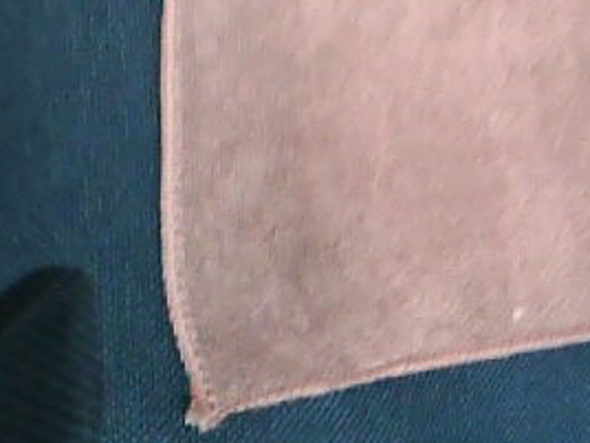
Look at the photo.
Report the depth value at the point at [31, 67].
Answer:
~236 mm
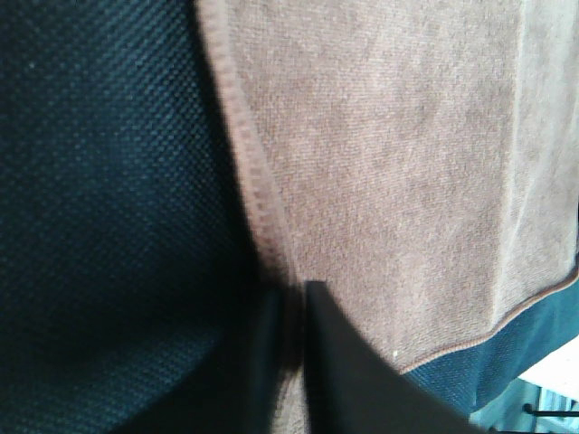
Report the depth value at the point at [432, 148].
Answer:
~175 mm
